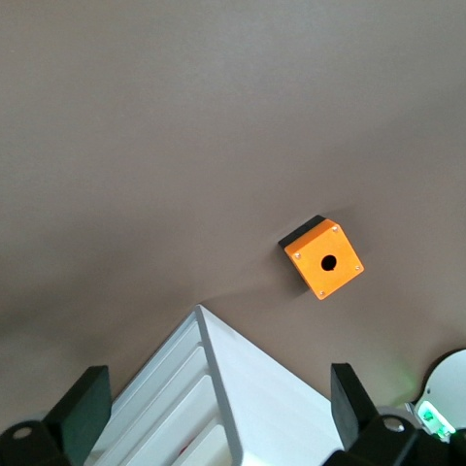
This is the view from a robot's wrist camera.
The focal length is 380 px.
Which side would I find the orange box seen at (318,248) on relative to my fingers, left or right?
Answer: right
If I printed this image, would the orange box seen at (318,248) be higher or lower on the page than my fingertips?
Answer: higher
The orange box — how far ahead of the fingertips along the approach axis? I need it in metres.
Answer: 0.308 metres
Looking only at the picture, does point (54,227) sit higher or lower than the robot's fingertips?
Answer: higher
